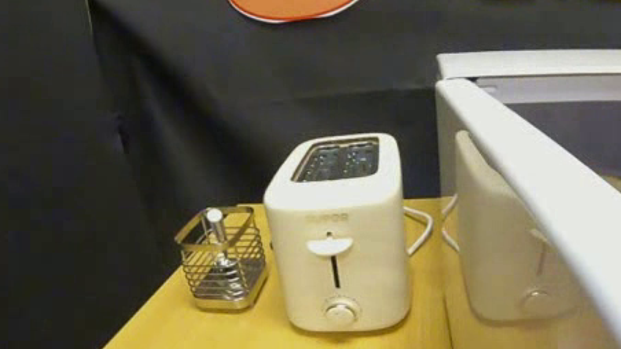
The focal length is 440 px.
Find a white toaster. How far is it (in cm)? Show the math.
Pixel: (334, 194)
Endpoints: (273, 239), (404, 228)
Apparent span = sqrt((404 - 273)^2 + (239 - 228)^2) = 131 px
Real span: about 10.7 cm
Depth = focal length * real span / apparent span = 440 * 10.7 / 131 = 35.9 cm
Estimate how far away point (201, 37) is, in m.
0.677
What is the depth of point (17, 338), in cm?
54.7
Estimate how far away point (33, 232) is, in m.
0.587
